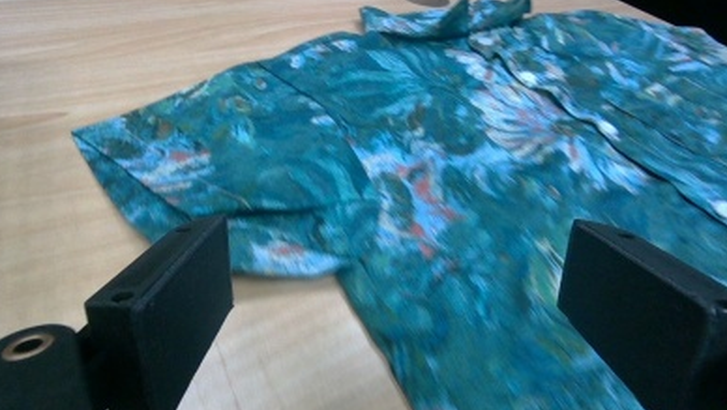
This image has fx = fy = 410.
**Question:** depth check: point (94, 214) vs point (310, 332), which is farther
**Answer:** In this photo, of point (94, 214) and point (310, 332), the more distant one is point (94, 214).

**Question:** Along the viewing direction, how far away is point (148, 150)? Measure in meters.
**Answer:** Point (148, 150) is at a depth of 0.200 metres.

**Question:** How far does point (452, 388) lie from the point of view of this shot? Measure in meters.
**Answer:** The z-distance from the camera to point (452, 388) is 0.137 metres.

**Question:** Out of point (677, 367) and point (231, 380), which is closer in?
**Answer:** In the depth comparison of point (677, 367) and point (231, 380), the closer one is point (677, 367).

